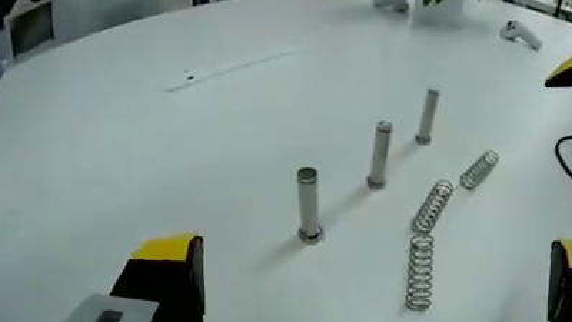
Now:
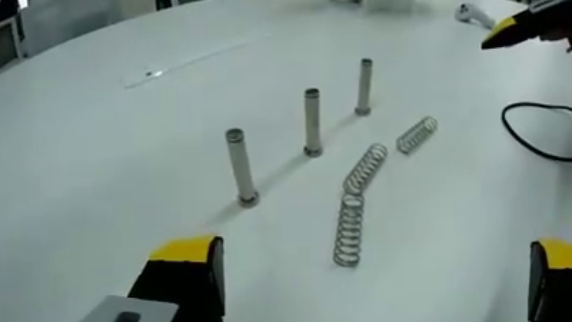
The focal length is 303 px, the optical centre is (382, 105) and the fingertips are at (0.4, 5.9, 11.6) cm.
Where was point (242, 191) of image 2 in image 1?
[305, 225]
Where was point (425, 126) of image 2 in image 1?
[487, 160]
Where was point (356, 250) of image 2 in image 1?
[426, 293]
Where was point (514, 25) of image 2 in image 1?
out of view
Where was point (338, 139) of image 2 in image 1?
[401, 170]
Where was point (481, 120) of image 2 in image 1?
[536, 154]
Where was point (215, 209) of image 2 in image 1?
[274, 243]
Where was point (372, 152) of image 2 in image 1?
[438, 188]
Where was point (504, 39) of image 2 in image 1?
[566, 79]
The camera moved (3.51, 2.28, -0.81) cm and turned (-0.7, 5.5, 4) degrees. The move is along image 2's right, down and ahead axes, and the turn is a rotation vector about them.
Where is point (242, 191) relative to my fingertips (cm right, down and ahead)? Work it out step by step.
Match in image 1: (305, 225)
Lens distortion: too large to triangulate
Depth ≈ 18.4 cm
Right of the camera ≈ -9.5 cm
Down from the camera ≈ 5.8 cm
Offset = (right, down, depth) - fingertips = (-9.5, 5.8, 18.4) - (0.4, 5.9, 11.6) = (-9.9, -0.1, 6.8) cm
Between the fingers? no
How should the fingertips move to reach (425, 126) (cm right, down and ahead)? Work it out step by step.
Match in image 1: (487, 160)
Lens distortion: too large to triangulate
Depth ≈ 28.6 cm
Right of the camera = (x - centre x) · depth / focal length = (425 - 382) · 28.6 / 303 = 4.1 cm
Down from the camera = (y - centre y) · depth / focal length = (126 - 105) · 28.6 / 303 = 2.0 cm
Offset = (right, down, depth) - fingertips = (4.1, 2.0, 28.6) - (0.4, 5.9, 11.6) = (3.7, -3.9, 17.0) cm
Between the fingers? no
